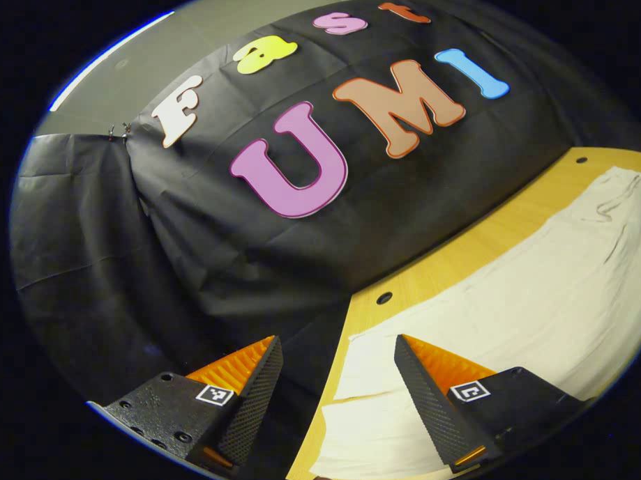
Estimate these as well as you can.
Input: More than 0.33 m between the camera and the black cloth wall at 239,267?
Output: yes
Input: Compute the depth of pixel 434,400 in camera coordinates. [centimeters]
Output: 6.0 cm
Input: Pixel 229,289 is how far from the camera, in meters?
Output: 0.700 m
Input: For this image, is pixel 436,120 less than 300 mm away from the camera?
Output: no
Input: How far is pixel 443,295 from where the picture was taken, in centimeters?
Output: 42.4 cm
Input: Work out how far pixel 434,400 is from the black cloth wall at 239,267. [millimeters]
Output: 701 mm
